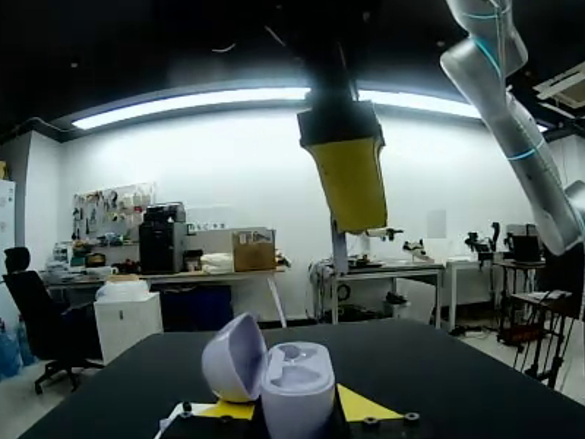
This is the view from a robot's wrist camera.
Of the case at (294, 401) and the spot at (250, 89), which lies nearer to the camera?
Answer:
the case at (294, 401)
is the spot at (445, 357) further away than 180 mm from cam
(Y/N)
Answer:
Y
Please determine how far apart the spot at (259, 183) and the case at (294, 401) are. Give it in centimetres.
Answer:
around 315 cm
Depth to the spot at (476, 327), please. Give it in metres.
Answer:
around 2.70 m
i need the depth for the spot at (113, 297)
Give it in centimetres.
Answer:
around 193 cm
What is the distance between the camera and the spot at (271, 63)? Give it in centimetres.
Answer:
around 290 cm
